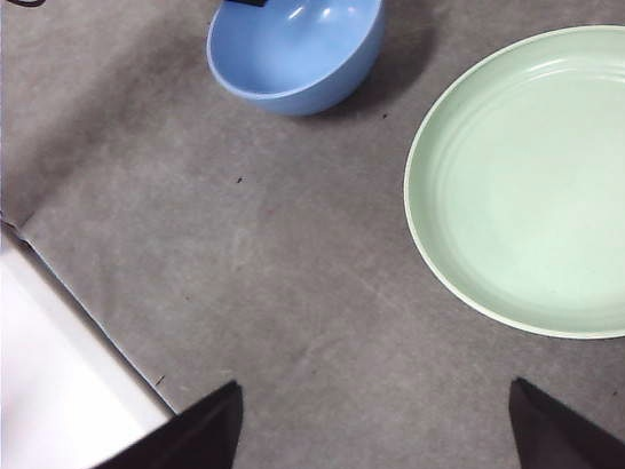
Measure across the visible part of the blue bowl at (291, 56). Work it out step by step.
Real size ≈ 12.3 cm
Opposite edges: (207, 57), (376, 57)
Apparent size = 376 − 207 = 169 px
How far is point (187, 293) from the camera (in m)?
0.38
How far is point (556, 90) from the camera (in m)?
0.34
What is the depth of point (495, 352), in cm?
29.7
